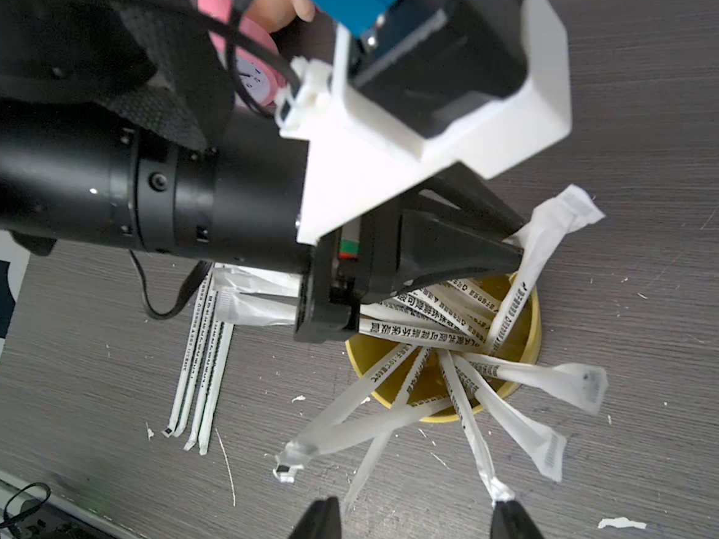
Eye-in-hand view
the surface at column 167, row 443 to the surface at column 532, row 53 straight line = 21.5 inches.
the surface at column 670, row 393 depth estimate = 11.1 inches.
depth at the surface at column 30, row 352 = 26.1 inches.
the surface at column 24, row 166 z distance from camera = 5.9 inches.
the surface at column 30, row 352 / the surface at column 132, row 503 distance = 11.3 inches.
distant one of the surface at column 716, row 86, the surface at column 132, row 503 = The surface at column 132, row 503.
nearer the camera, the surface at column 167, row 443 or the surface at column 532, row 53 = The surface at column 532, row 53.
